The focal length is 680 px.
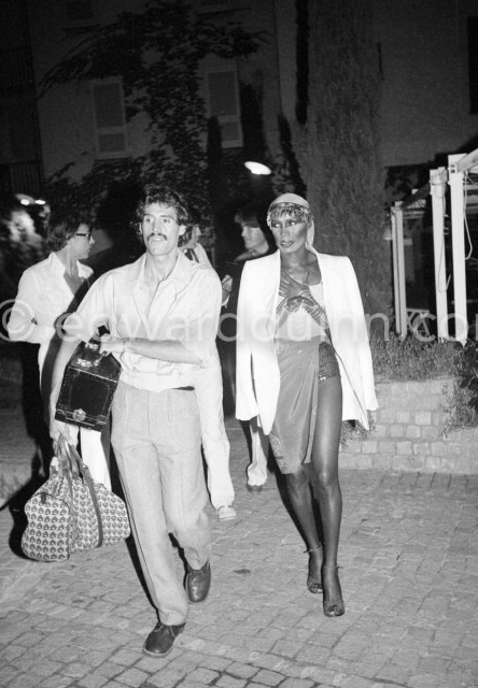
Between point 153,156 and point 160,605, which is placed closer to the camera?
point 160,605

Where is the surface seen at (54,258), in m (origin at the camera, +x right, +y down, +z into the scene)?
(-1.38, -0.64, 5.16)

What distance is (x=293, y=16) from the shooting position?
17.0 metres

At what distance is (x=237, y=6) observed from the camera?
57.0 feet

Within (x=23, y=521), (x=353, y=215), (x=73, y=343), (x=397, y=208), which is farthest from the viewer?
(x=397, y=208)

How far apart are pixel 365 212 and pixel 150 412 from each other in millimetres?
5521

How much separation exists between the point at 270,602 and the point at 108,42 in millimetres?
17736

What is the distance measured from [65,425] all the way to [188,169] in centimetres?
1509

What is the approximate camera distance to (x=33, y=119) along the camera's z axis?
2124 cm

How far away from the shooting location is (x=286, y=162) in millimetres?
17068

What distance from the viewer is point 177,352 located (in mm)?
3092

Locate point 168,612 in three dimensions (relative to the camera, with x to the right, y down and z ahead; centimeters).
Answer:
(-34, 130, 328)

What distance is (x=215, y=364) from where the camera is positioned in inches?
189

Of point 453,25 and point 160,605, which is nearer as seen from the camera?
point 160,605

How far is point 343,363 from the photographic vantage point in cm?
364

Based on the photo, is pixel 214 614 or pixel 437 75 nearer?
pixel 214 614

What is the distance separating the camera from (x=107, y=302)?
10.8 ft

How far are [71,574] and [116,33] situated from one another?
17.0 m

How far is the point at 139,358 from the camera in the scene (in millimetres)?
3196

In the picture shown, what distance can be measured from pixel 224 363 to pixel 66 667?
16.5ft

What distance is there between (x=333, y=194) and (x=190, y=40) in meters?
11.9

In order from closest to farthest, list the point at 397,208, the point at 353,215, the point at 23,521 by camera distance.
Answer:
the point at 23,521 < the point at 353,215 < the point at 397,208

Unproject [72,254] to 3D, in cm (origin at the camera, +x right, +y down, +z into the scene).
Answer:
(-126, -68, 522)
